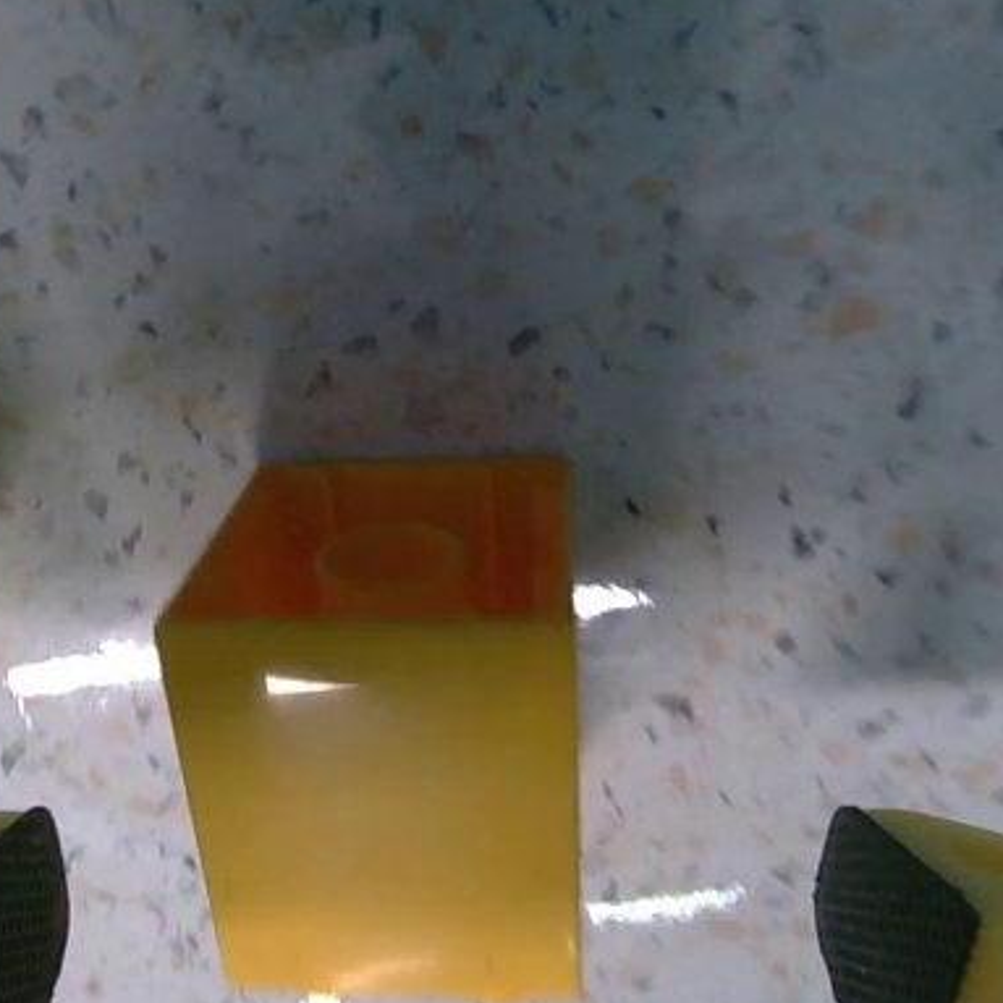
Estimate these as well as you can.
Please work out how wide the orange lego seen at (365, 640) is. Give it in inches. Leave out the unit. 1.2
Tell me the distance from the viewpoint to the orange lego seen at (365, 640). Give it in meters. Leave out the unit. 0.076
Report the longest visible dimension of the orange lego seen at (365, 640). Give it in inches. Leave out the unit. 1.9
